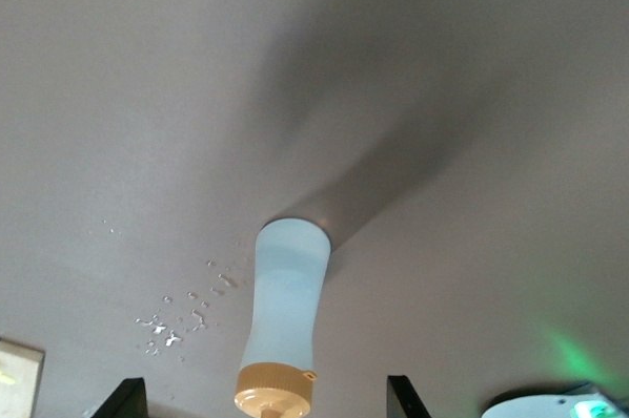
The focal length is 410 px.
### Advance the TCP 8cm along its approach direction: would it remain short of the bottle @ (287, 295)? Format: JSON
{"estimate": true}

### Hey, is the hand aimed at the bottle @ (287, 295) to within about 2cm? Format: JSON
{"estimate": true}

